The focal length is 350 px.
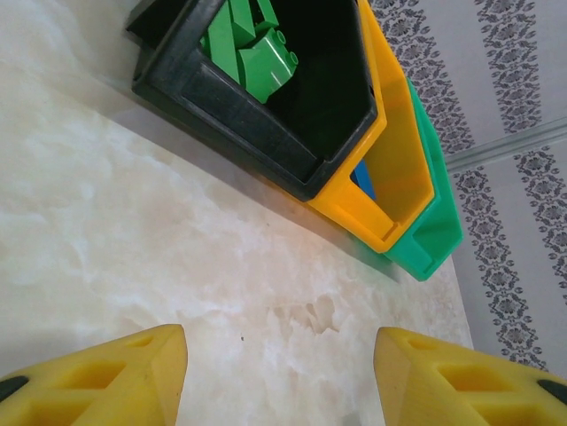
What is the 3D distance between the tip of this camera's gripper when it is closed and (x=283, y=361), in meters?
0.12

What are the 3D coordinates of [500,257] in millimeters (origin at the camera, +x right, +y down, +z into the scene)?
(495, 93, 768)

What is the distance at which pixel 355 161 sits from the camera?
0.21m

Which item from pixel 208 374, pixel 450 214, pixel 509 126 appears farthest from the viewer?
pixel 509 126

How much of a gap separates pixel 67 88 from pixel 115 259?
7.1 cm

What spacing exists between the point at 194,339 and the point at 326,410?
0.387 feet

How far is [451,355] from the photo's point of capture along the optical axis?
0.07m

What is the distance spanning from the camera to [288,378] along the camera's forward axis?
0.20 meters

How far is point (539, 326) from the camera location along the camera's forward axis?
2.267 ft

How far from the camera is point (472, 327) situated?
0.76 m

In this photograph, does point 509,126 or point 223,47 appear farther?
point 509,126

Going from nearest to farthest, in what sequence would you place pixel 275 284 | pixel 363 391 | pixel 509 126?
pixel 275 284 < pixel 363 391 < pixel 509 126

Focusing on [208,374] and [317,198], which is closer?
[208,374]

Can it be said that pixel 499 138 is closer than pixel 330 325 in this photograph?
No

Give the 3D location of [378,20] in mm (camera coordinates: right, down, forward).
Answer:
(150, -290, 514)

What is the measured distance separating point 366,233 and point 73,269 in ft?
0.67

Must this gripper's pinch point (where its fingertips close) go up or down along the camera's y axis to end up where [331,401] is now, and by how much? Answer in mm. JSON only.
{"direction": "down", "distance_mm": 88}

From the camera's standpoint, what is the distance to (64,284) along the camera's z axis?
117mm

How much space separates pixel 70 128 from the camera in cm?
13.4

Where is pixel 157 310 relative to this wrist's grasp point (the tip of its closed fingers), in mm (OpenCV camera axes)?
(-50, 5, 49)

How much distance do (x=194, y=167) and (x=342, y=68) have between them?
0.391ft

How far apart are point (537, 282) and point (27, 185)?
877mm

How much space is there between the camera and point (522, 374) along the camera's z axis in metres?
0.07

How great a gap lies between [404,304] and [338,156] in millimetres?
264

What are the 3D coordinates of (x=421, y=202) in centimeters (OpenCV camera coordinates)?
(12.0, -1.1, 29.1)

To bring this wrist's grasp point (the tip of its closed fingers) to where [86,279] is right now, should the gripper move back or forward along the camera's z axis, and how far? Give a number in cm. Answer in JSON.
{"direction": "forward", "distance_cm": 3.0}

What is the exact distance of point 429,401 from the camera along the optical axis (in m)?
0.06
